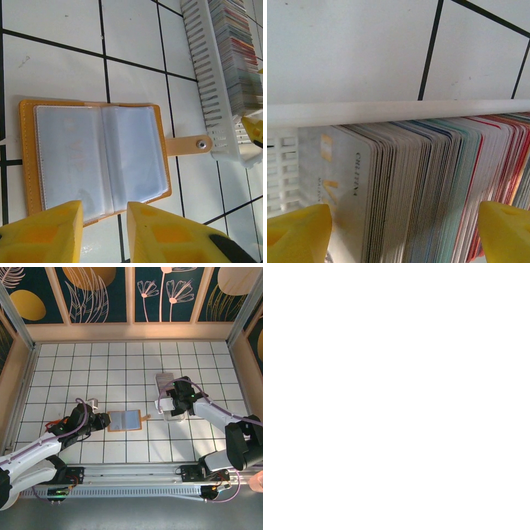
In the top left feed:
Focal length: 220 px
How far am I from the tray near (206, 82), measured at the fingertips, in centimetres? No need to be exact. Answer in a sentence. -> I estimate 28 cm.
